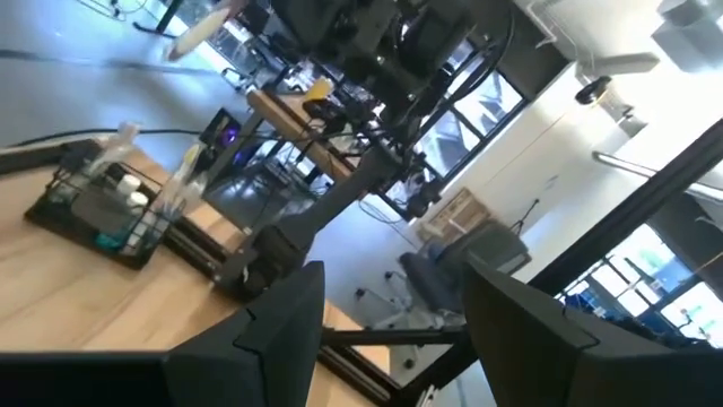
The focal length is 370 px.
- Which is further off, the spot at column 42, row 115 or the spot at column 114, row 216?
[1] the spot at column 114, row 216
[2] the spot at column 42, row 115
- 2
- The spot at column 45, row 286 and the spot at column 442, row 343: which one is nearer to the camera?
[1] the spot at column 45, row 286
[2] the spot at column 442, row 343
- 1
- Is it more than 1200 millimeters from the camera to the spot at column 171, row 251?
[1] Yes
[2] No
- 2
- At what distance from the camera does the spot at column 364, row 262 appear?
[1] 3369 millimeters
[2] 9946 millimeters
[3] 5788 millimeters
- 1
